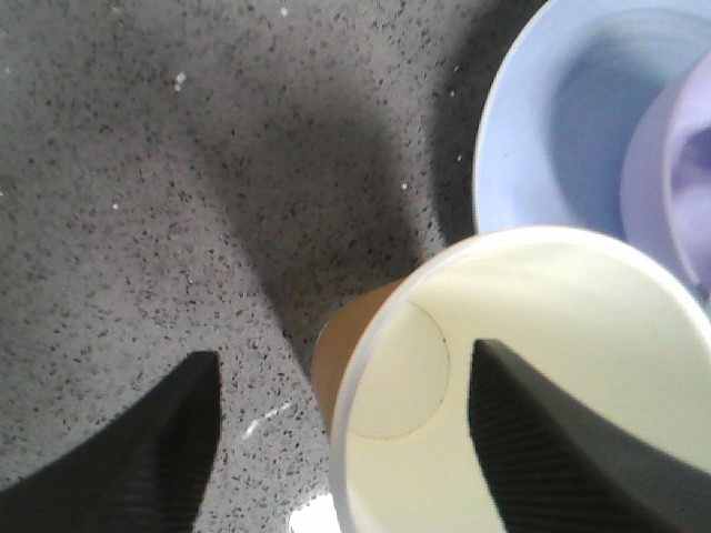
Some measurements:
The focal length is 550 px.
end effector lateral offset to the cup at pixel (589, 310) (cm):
right: 6
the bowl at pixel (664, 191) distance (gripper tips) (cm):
15
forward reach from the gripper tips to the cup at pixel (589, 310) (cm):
3
